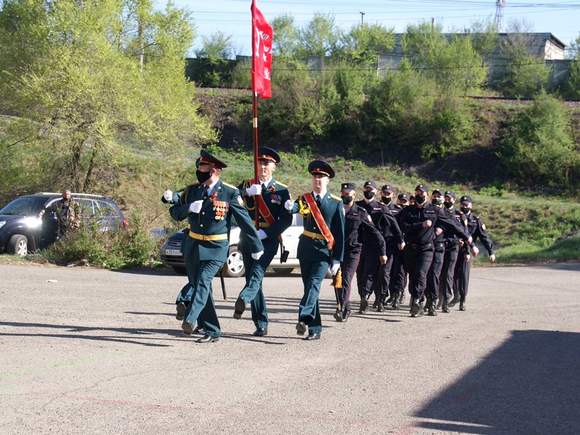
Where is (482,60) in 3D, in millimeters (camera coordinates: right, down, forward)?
(17993, -14664, 61094)

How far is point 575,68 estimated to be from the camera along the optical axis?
190 feet

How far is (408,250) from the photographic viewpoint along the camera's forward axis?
10844 mm

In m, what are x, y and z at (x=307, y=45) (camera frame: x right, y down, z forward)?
(1.88, -18.08, 68.88)

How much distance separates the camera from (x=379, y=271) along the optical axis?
36.3 feet

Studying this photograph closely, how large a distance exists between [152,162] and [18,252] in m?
16.7

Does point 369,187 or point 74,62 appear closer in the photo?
point 369,187

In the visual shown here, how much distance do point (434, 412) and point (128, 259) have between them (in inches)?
479

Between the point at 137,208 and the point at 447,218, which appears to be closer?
the point at 447,218

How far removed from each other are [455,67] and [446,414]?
54589 millimetres

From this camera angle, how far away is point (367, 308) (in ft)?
36.6

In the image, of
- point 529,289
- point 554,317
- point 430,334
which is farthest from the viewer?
point 529,289

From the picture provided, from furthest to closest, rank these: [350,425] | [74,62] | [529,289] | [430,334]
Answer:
[74,62] > [529,289] > [430,334] > [350,425]

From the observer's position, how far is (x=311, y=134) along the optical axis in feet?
160

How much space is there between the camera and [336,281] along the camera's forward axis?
8.48m

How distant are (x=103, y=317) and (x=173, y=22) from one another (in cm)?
2275

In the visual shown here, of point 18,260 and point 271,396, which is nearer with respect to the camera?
point 271,396

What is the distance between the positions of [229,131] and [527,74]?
98.0ft

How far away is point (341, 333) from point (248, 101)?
145 ft

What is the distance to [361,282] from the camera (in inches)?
418

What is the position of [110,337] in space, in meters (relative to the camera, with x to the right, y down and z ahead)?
(-2.06, 1.38, 7.53)

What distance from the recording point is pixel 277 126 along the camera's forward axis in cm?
4875

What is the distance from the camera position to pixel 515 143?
4394 cm
